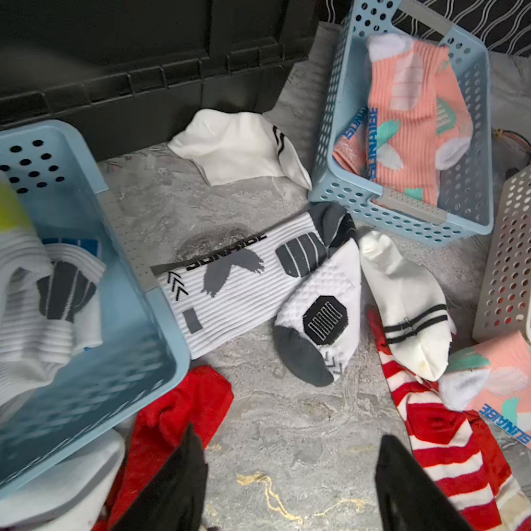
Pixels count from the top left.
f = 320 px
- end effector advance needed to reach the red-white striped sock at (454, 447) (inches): 6.7
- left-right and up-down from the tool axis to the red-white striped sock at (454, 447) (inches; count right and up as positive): [+6.9, -9.0]
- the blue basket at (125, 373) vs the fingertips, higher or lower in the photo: higher
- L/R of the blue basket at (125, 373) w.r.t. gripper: left
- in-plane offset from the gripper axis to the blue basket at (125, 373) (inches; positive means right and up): [-5.8, -4.4]
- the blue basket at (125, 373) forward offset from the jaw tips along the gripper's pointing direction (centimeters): 15.3
